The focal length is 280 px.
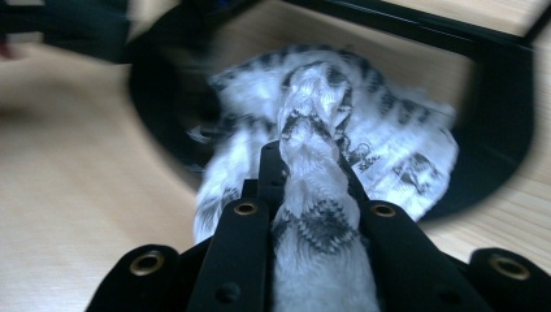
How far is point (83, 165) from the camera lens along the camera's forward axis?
0.469 ft

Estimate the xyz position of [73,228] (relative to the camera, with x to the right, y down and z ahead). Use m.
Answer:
(-0.088, 0.032, 0.123)

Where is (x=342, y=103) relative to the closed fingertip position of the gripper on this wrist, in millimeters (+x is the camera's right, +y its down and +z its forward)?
(18, -28, 2)

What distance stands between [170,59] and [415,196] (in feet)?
0.574

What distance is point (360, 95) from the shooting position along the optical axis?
124 millimetres

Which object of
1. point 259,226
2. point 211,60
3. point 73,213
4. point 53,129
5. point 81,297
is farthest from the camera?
point 211,60

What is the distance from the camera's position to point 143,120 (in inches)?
6.44

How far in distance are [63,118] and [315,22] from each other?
0.667 feet

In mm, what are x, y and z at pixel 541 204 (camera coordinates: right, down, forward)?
(134, 25, 141)

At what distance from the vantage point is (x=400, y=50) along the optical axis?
22.5cm

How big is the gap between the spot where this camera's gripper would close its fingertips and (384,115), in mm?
46

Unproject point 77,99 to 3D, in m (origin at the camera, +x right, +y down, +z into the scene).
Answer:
(-0.122, -0.035, 0.173)

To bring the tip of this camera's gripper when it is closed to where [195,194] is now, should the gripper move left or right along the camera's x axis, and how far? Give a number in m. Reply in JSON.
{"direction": "left", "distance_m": 0.046}

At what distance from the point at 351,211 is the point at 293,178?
1.8cm

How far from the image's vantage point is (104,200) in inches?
5.18

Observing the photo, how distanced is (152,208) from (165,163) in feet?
0.084

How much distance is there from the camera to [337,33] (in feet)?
0.782

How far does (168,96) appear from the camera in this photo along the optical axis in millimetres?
170

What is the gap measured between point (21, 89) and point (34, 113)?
29 mm

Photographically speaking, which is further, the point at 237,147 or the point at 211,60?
the point at 211,60

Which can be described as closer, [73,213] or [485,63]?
[73,213]

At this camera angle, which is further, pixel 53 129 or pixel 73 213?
pixel 53 129

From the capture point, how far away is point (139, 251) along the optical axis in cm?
6.1

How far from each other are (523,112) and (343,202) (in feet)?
0.619

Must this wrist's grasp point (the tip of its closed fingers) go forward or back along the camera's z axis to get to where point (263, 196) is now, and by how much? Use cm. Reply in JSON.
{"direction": "back", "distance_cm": 2.9}

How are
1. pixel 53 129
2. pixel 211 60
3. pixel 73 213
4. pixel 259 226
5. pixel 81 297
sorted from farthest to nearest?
pixel 211 60
pixel 53 129
pixel 73 213
pixel 81 297
pixel 259 226

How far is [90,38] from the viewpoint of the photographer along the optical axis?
0.412 ft
